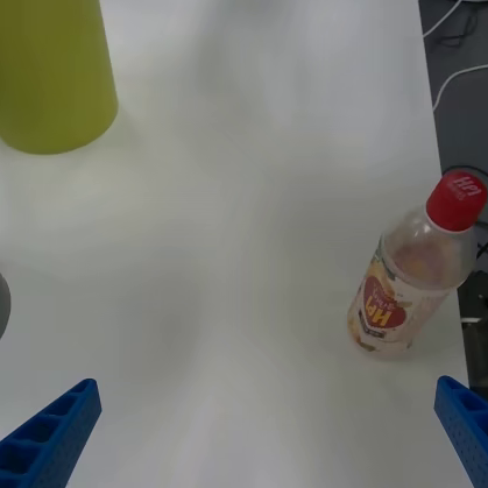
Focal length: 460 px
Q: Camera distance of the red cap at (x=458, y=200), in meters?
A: 0.270
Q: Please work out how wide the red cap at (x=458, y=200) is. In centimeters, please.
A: 2.9
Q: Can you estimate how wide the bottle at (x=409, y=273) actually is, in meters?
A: 0.060
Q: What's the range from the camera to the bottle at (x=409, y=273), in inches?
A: 12.3
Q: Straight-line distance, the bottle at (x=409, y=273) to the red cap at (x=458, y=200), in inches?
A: 2.5
